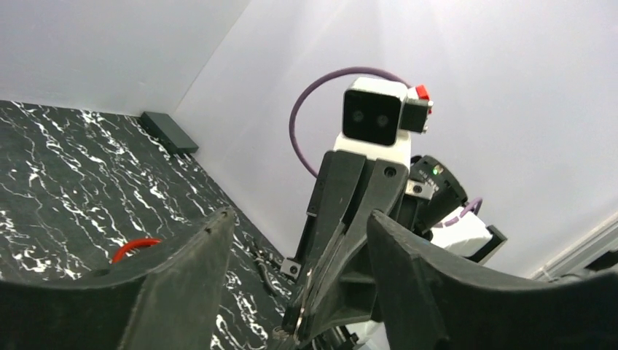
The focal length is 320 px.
Relative to the camera, the spot at pixel <119, 196> sits at a depth of 63.4cm.
Measured from the camera, the spot at pixel <183, 178> is 84.3cm away.
The depth offset of the spot at pixel <142, 34> relative to the spot at pixel <106, 254> is 22.2cm.
From the lens, the spot at pixel <344, 152> is about 21.4cm away.
Measured point to point, the spot at pixel <142, 34> and the spot at pixel <106, 254> are 52.1cm apart.
The depth of the spot at pixel <155, 122> is 91.0cm.
From the viewpoint of this photo, the spot at pixel <468, 247> is 45.1cm away.
